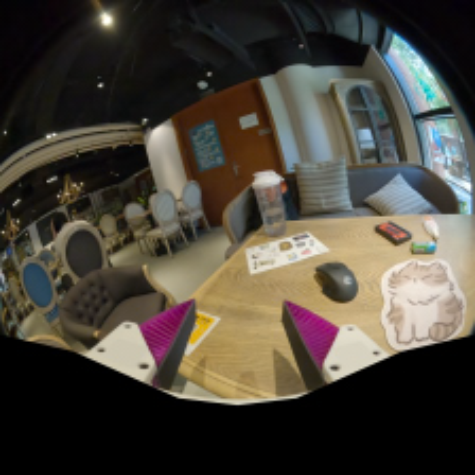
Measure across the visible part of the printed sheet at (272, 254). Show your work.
True span ≈ 22.0 cm
Edges: (246, 262), (318, 242)
Span in pixels = √((318 - 246)² + (262 - 242)²) = 75 px
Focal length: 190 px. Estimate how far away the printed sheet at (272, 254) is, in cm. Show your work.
Distance = focal length · true span / span in pixels = 190 · 22.0 / 75 = 55.7 cm
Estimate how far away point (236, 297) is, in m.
0.387
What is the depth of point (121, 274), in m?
0.964
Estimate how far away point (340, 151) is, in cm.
219.2
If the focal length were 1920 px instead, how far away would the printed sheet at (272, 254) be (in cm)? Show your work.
Distance = focal length · true span / span in pixels = 1920 · 22.0 / 75 = 563.2 cm
